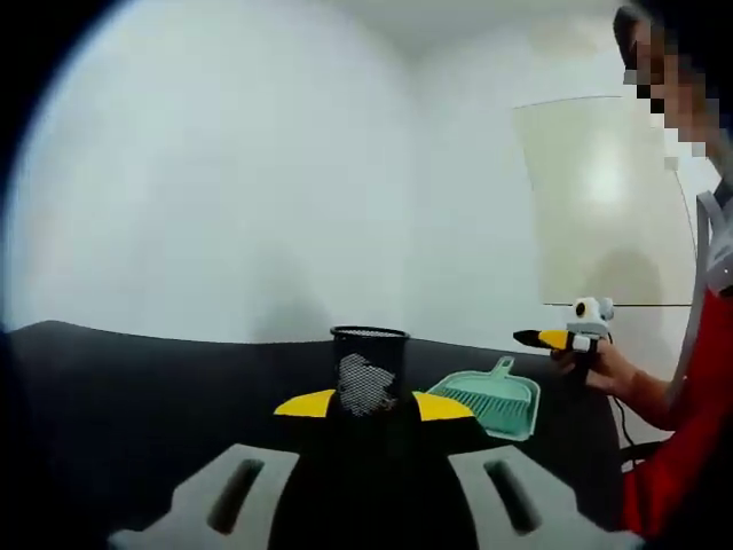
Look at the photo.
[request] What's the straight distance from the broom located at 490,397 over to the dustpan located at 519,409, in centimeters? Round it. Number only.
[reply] 4
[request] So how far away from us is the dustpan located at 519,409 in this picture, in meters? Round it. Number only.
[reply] 0.21
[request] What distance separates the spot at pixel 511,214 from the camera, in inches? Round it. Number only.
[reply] 26
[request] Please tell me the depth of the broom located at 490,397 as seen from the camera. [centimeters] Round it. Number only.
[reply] 25
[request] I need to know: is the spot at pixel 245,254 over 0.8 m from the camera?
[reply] Nope.
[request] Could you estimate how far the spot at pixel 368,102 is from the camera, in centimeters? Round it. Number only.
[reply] 82
